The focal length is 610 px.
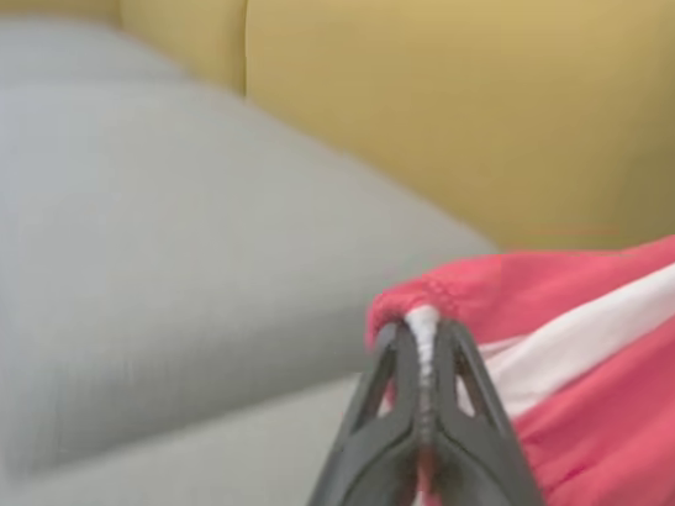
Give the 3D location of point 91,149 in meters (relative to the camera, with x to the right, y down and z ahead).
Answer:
(-0.354, -0.148, 0.946)

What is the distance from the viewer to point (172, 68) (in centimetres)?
173.3

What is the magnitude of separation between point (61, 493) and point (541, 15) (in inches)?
29.16

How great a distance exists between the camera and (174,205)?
30.24 inches

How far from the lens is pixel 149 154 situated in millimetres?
936

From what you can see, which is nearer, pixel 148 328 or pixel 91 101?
pixel 148 328

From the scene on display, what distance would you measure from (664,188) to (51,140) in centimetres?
89.5

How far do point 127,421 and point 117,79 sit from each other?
1164mm

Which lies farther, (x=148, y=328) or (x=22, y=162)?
(x=22, y=162)

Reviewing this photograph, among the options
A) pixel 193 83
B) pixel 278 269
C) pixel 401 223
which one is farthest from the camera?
pixel 193 83

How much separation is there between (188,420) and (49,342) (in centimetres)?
13.5

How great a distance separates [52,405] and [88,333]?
2.61 inches

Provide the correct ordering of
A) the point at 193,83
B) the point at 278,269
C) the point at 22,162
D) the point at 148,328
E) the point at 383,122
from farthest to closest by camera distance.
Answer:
the point at 193,83 > the point at 383,122 > the point at 22,162 > the point at 278,269 > the point at 148,328

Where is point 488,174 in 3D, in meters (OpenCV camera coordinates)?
(0.218, -0.112, 0.855)

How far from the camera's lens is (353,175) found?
976mm

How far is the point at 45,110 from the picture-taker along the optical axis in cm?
115.9

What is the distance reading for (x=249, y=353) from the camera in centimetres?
56.8

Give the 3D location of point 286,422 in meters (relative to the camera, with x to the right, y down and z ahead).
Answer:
(-0.034, 0.117, 0.416)

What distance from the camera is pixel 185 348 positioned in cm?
54.8

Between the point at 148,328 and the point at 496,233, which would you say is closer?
the point at 148,328

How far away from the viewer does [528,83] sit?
0.776m

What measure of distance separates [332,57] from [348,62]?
0.059 metres

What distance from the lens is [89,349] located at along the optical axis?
1.759 ft
